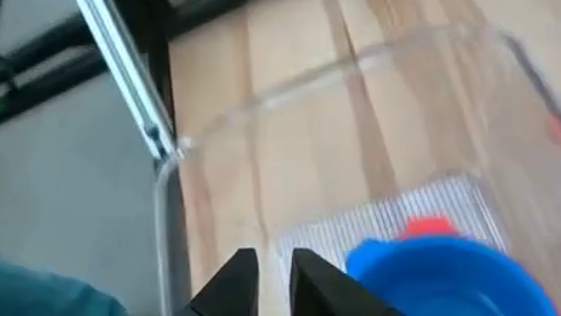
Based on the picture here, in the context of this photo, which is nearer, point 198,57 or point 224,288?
point 224,288

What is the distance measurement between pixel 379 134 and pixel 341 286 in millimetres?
218

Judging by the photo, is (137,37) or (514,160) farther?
(137,37)

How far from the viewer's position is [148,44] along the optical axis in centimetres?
38.2

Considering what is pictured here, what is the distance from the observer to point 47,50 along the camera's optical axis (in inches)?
16.84

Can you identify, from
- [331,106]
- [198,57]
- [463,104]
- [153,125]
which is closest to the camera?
[463,104]

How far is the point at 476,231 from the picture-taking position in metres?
0.250

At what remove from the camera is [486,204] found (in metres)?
0.254

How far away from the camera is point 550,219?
0.240 m

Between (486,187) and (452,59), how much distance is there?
8.6cm

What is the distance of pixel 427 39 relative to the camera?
31.0 centimetres

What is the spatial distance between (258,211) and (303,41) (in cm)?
13.1

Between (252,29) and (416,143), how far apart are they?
163 millimetres

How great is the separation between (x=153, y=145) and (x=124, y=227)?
3.662 feet

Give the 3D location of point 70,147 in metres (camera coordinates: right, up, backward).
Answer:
(-0.765, 0.040, -1.620)

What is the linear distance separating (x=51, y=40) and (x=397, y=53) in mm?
316

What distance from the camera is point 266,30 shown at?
0.365 m

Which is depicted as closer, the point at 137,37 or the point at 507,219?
the point at 507,219

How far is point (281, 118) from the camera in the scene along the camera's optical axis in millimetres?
325

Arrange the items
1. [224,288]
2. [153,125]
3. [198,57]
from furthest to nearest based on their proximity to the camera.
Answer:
[198,57]
[153,125]
[224,288]

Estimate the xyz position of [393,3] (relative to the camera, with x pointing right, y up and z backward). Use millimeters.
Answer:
(75, 104, -331)

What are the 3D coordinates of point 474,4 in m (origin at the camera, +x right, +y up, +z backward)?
(0.119, 0.094, -0.308)

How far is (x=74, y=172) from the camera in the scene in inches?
61.21
